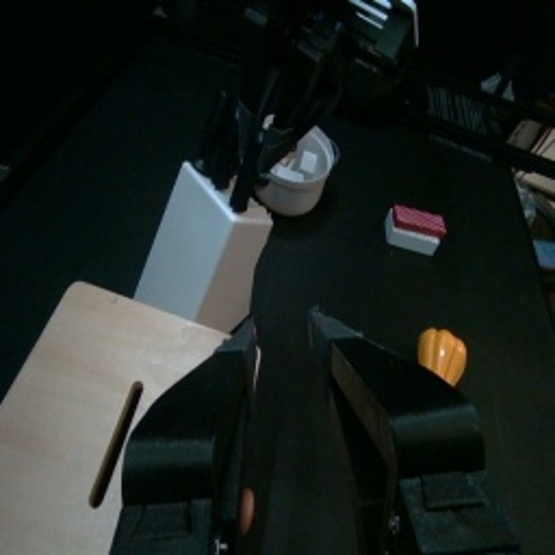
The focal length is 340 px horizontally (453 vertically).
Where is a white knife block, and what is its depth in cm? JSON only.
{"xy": [202, 256], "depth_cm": 28.6}
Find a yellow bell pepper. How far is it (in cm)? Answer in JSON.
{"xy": [441, 352], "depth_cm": 36.0}
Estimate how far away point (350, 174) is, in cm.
54.0
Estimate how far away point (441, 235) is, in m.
0.476
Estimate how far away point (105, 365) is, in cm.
22.2
